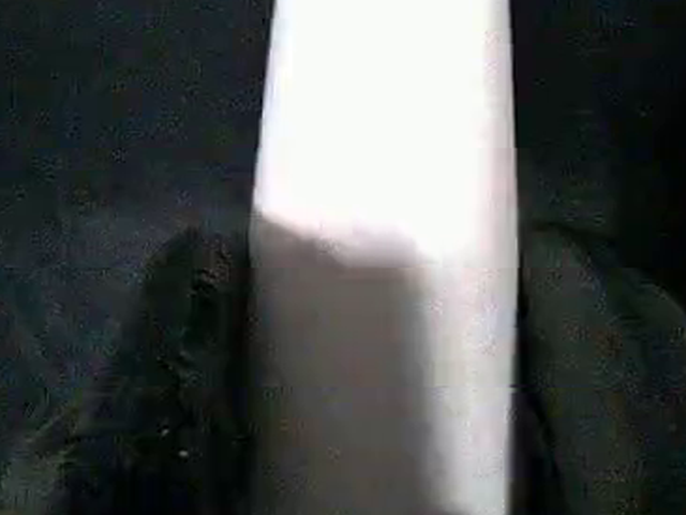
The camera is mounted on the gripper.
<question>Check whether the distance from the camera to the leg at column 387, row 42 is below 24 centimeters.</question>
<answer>Yes.</answer>
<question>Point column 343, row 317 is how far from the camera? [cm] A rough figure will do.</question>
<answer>10 centimeters.</answer>
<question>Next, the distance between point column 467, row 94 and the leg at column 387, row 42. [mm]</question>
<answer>14 millimeters.</answer>
